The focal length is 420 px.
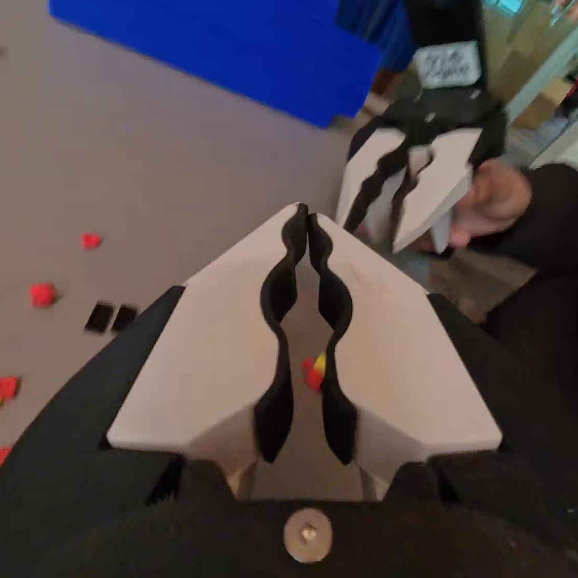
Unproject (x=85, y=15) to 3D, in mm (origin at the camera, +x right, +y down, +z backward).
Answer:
(-167, -228, -338)

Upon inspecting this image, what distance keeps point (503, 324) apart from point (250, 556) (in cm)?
32.3

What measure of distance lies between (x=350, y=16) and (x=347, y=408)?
199.3 centimetres

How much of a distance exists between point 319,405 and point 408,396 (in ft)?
0.543

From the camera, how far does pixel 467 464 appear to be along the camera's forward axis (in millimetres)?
63

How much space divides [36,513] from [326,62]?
402mm

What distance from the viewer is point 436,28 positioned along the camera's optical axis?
0.800ft

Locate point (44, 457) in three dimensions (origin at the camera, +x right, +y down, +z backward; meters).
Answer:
(-0.036, 0.025, -0.067)

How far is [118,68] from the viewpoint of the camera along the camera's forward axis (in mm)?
338

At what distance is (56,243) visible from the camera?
0.220 meters

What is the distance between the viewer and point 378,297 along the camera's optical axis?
0.305ft

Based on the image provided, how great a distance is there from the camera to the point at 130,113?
31.0 centimetres

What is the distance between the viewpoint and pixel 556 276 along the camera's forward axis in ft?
1.188

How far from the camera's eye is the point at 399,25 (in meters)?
1.682

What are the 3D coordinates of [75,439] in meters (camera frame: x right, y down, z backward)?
(-0.033, 0.023, -0.069)

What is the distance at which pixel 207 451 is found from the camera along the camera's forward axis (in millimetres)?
67
